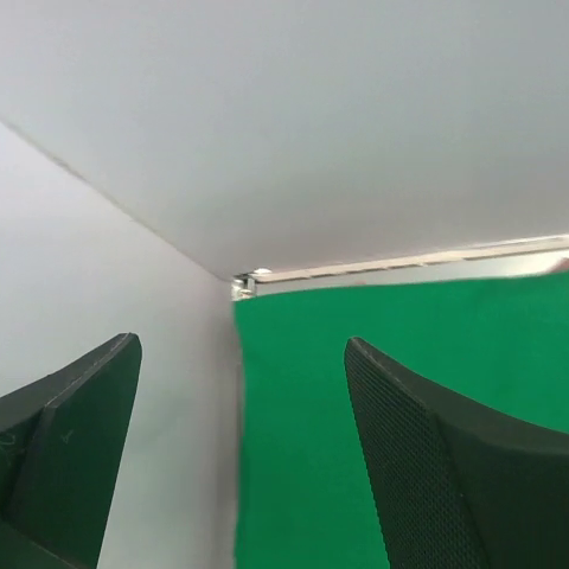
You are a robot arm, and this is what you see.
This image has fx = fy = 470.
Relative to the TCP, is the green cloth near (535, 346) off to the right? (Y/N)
Y
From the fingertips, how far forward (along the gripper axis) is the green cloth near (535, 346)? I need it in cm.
roughly 6.1 cm
